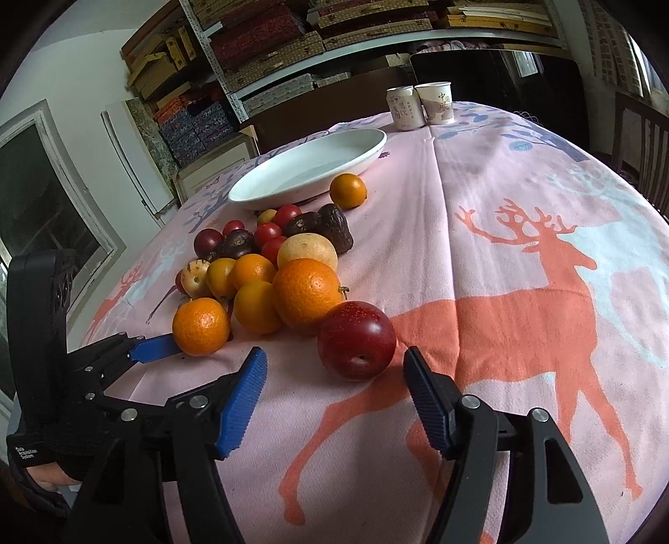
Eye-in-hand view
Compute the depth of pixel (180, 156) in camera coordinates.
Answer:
1.331 m
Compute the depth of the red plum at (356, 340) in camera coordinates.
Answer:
0.111 m
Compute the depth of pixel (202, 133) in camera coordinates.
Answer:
1.230 m
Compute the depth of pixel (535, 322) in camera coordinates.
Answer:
0.106 m
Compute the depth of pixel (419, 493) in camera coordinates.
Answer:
0.073 m
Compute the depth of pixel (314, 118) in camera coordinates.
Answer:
1.080 m
